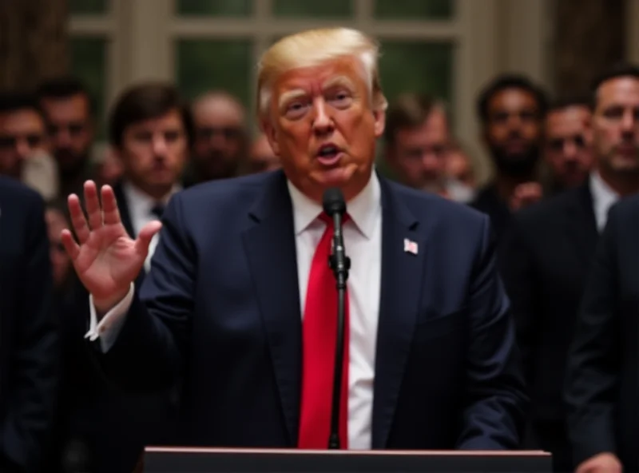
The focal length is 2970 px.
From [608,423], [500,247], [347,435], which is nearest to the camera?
[347,435]

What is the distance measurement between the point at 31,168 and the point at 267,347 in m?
4.57

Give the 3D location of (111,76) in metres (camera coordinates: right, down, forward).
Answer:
(-1.14, -0.88, 16.27)

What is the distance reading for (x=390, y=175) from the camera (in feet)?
51.8

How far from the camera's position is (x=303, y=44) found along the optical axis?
6811 millimetres

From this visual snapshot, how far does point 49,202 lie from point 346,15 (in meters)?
5.55

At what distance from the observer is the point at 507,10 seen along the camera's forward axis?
16.7 meters

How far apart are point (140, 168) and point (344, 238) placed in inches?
138

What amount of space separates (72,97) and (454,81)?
16.0 feet

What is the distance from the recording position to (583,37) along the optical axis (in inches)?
617

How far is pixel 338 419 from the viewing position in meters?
5.76

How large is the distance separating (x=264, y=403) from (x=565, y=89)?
9.13 meters

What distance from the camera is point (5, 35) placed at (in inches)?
582

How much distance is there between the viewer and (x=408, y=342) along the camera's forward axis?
21.9ft

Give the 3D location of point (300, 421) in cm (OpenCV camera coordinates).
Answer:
(-4, 41, 658)

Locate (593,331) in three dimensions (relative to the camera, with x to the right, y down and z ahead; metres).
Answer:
(0.75, 0.26, 8.12)

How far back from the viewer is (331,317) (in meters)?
6.71

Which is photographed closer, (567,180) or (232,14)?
(567,180)

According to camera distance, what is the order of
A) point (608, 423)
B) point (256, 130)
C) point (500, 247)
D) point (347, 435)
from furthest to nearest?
point (256, 130) → point (500, 247) → point (608, 423) → point (347, 435)

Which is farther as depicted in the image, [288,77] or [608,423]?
[608,423]

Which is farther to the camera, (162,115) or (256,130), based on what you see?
(256,130)

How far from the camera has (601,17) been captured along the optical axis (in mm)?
15534

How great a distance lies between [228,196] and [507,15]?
9808 millimetres
